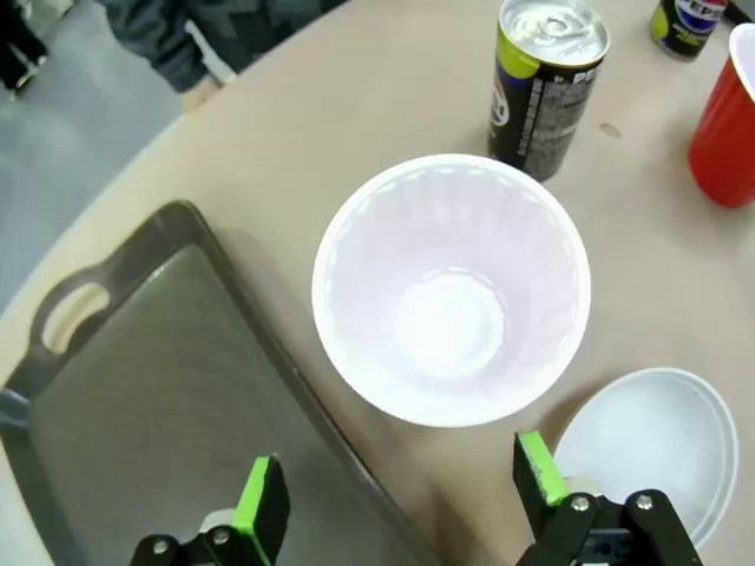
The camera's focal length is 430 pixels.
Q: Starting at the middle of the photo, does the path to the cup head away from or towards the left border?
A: away from
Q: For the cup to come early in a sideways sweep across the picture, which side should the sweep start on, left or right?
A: right
